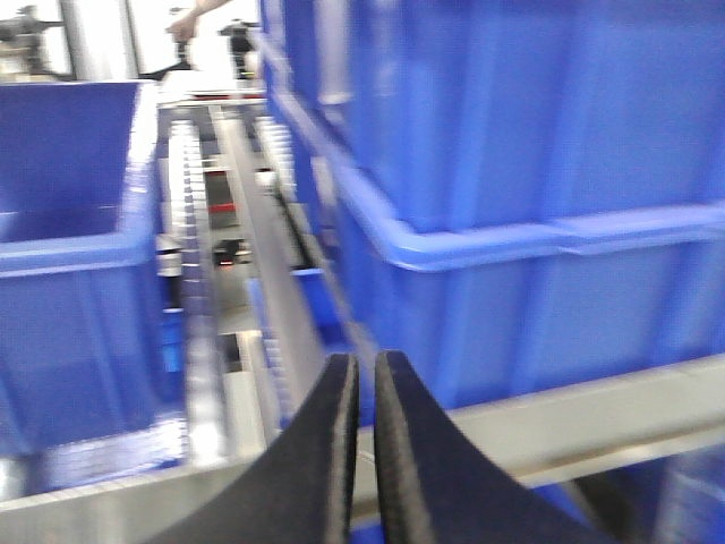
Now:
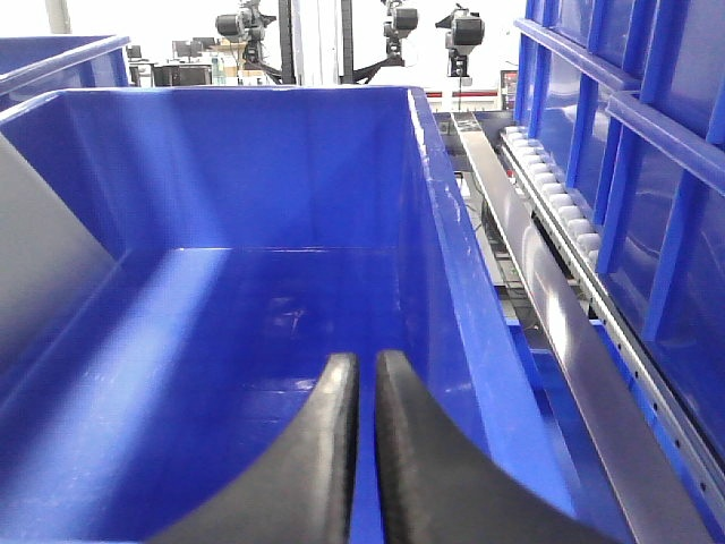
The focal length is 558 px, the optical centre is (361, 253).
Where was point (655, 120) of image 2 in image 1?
[292, 101]
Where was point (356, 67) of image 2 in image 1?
[145, 71]
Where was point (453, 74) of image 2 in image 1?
[238, 77]
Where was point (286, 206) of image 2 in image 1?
[59, 176]
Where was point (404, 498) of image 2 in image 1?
on the gripper
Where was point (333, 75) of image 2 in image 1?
[125, 77]
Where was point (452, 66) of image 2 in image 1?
[234, 69]
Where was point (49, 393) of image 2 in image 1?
out of view
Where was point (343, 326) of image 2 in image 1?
hidden
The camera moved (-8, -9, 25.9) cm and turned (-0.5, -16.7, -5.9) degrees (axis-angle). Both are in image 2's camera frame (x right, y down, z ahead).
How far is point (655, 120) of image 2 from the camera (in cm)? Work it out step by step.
In image 1: (292, 101)
Lens distortion: small
Corrected for the turn = (292, 101) rotated by (0.5, 16.7, 5.9) degrees = (472, 96)
Disparity in x = 472 - 655 = -183 px
Pixels from centre = 472 - 361 = 111 px
Depth = (focal length * move right - pixels from centre * move ahead) / disparity = (558 * (-8) - 111 * 25.9) / (-183) = (-4464 - 2874.9) / (-183) = -7338.9 / (-183) = 40.1 cm
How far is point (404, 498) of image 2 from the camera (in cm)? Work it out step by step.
In image 1: it moves with the camera, so can't triangulate
Depth: about 6.8 cm
